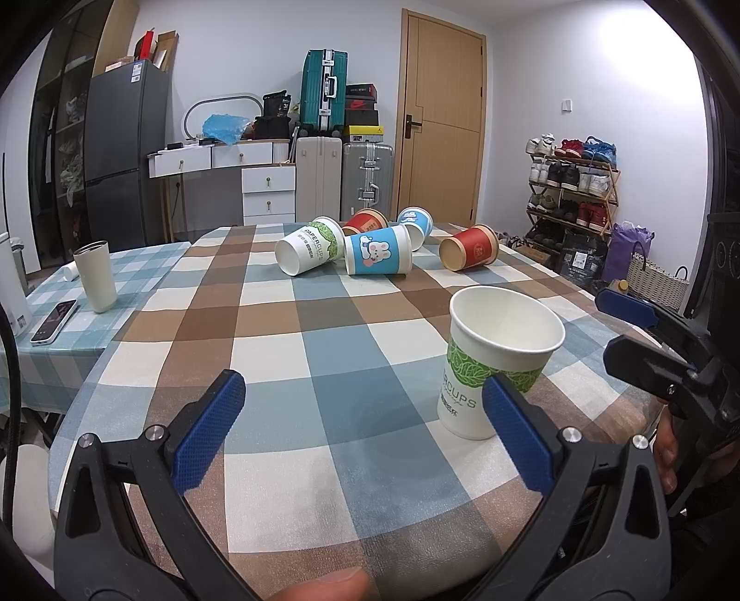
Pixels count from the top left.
Range to the checked tablecloth near column 296, row 361? Report lengths in centimetres. Round it. Reply in plain English.
I'd say 23 centimeters.
At what distance from the camera does the spot at pixel column 530, row 465 appear? Report lengths in centimetres. Round it. Reply in plain English.
The depth is 6 centimeters.
Is the spot at pixel column 192, row 161 or is the spot at pixel column 469, row 74 the farther one from the camera? Reply in plain English.
The spot at pixel column 469, row 74 is deeper.
ok so the spot at pixel column 370, row 149 and the spot at pixel column 211, row 455, which one is further away from the camera in this shot
Reply in plain English.
The more distant is the spot at pixel column 370, row 149.
In this picture, how far from the camera is the spot at pixel column 160, row 203? Report lengths in centimetres. Round it. Reply in plain English.
Depth: 166 centimeters.
